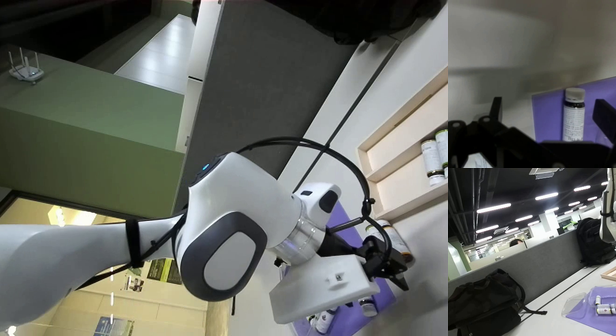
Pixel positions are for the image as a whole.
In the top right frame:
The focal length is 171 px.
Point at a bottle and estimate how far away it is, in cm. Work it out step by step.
Position in the image: (574, 121)
Edge pixels: (563, 114), (584, 115)
Apparent size = √((584 - 563)² + (115 - 114)²) = 21 px
Actual size ≈ 2.5 cm
Depth = focal length · actual size / apparent size = 171 · 2.5 / 21 = 20.4 cm
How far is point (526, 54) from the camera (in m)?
0.188
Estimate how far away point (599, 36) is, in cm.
22.1
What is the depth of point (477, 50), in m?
0.169
